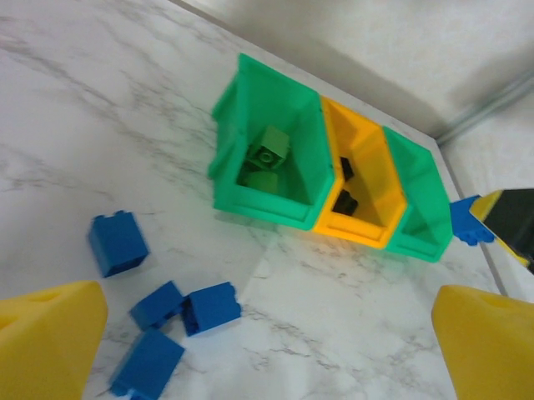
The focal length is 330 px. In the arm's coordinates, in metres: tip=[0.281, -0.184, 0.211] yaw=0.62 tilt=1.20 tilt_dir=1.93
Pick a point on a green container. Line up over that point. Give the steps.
Green container: at (262, 99)
Where the gripper would land: (126, 365)
Offset right in the picture ≈ 0.087 m
Offset up in the picture ≈ 0.311 m
Picture right, in the arm's axes = (cos(yaw), sin(yaw)) = (cos(0.62), sin(0.62)) = (0.814, 0.581)
Picture up, in the arm's axes = (-sin(yaw), cos(yaw)) = (-0.581, 0.814)
Move = offset right × picture right + offset up × picture up = 0.087 × (0.814, 0.581) + 0.311 × (-0.581, 0.814) = (-0.110, 0.304) m
New position = tip + move = (0.281, -0.184) + (-0.110, 0.304) = (0.171, 0.120) m
Distance to move = √((-0.110)² + 0.304²) = 0.323 m
Lined up already (within 0.02 m)? 0.323 ≥ 0.02, so no
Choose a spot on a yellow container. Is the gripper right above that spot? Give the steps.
Yellow container: at (356, 139)
Where the gripper would land: (126, 365)
Offset right in the picture ≈ 0.253 m
Offset up in the picture ≈ 0.328 m
Picture right, in the arm's axes = (cos(yaw), sin(yaw)) = (cos(0.62), sin(0.62)) = (0.814, 0.581)
Picture up, in the arm's axes = (-sin(yaw), cos(yaw)) = (-0.581, 0.814)
Move = offset right × picture right + offset up × picture up = 0.253 × (0.814, 0.581) + 0.328 × (-0.581, 0.814) = (0.015, 0.414) m
New position = tip + move = (0.281, -0.184) + (0.015, 0.414) = (0.296, 0.230) m
Distance to move = √(0.015² + 0.414²) = 0.414 m
Lined up (within 0.02 m)? 0.414 ≥ 0.02, so no
